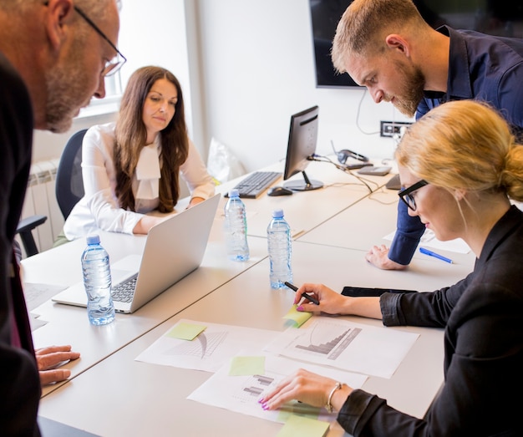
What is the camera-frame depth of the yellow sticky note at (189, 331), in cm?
156.4
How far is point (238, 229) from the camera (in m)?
2.150
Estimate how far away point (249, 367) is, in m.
1.383
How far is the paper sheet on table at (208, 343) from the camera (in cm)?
148.7
